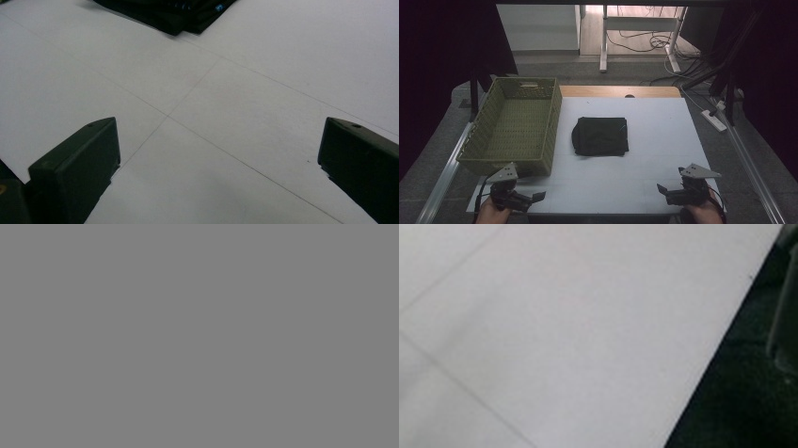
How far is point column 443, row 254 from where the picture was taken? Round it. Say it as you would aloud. twenty centimetres
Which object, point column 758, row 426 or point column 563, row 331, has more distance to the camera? point column 758, row 426
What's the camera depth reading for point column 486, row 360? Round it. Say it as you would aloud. eighteen centimetres
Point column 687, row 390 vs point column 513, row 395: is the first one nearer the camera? nope
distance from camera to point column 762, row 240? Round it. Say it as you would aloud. twenty-nine centimetres
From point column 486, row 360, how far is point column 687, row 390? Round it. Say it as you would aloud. eight centimetres
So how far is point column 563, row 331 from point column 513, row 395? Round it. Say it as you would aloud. four centimetres
